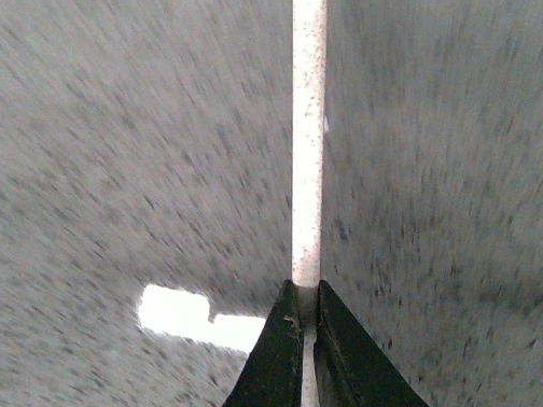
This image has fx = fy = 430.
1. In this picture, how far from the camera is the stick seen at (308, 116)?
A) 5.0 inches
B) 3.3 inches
B
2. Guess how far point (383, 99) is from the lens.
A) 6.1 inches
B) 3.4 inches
A
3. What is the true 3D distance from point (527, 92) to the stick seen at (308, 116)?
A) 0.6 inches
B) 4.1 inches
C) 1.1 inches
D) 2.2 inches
B
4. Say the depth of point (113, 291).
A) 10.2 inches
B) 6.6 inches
B
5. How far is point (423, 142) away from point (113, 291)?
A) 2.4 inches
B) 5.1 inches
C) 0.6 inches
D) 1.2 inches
B
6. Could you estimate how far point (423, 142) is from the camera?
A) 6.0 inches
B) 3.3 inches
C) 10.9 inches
A
